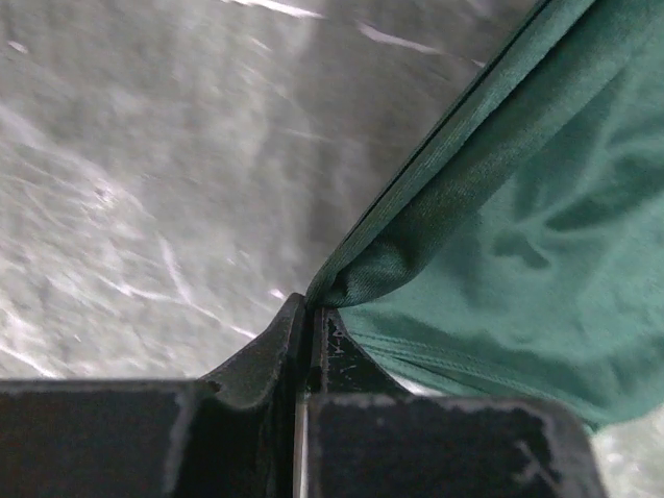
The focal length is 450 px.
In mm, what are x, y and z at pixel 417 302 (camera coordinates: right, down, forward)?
(36, 22, 188)

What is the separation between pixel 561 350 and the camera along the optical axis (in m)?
0.21

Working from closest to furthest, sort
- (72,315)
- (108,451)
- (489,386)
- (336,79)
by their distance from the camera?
(108,451), (336,79), (72,315), (489,386)

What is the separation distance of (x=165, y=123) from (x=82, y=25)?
3.4cm

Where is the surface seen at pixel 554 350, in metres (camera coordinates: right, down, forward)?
(0.105, 0.048, 0.212)

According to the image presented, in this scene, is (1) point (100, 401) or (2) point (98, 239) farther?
(2) point (98, 239)

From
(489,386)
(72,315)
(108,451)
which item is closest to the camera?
(108,451)

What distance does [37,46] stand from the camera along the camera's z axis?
13.0 cm

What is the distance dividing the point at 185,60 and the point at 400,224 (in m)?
0.09

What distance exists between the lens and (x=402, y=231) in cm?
16.7

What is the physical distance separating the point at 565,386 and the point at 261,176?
0.18 meters

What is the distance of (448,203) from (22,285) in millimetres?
161

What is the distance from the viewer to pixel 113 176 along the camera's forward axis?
0.495ft

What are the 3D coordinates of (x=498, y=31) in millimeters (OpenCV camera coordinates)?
(53, -69, 143)

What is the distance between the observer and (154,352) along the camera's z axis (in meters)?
0.19

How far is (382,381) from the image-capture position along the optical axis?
80 millimetres

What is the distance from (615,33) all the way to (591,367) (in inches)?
6.05

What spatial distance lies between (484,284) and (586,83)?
0.08 meters

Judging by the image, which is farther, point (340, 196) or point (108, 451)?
point (340, 196)

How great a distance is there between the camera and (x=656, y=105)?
0.16 m

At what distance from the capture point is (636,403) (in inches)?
9.33

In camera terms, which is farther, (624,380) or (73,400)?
(624,380)

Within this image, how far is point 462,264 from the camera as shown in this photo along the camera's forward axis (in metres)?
0.18
